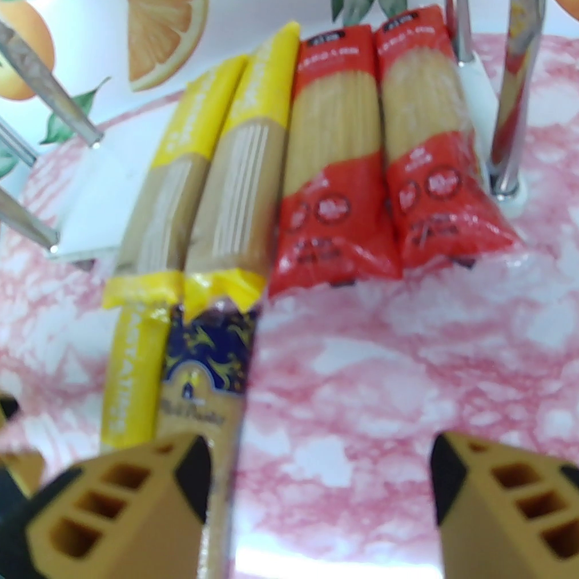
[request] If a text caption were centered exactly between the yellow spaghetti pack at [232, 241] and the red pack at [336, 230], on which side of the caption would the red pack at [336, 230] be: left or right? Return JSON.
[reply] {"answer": "right"}
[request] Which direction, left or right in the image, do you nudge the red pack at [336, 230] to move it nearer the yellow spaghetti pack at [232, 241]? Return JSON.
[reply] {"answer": "left"}
